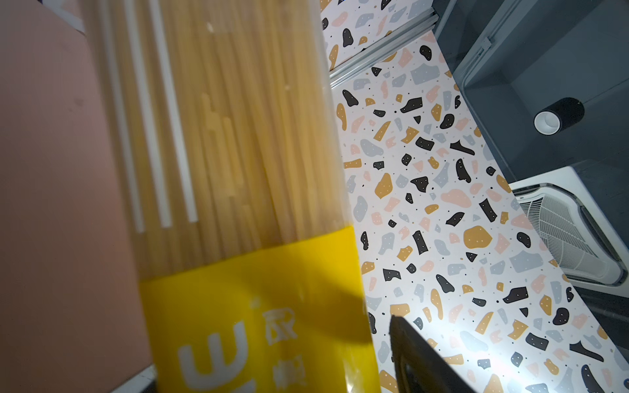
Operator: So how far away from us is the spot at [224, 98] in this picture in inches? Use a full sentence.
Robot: Along the camera's viewing axis, the spot at [224, 98] is 2.9 inches out.
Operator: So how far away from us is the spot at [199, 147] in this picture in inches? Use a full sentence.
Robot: Along the camera's viewing axis, the spot at [199, 147] is 2.8 inches out.
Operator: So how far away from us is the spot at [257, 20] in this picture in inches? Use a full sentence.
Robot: Along the camera's viewing axis, the spot at [257, 20] is 3.0 inches out.
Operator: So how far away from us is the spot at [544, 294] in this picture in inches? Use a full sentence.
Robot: Along the camera's viewing axis, the spot at [544, 294] is 20.1 inches out.
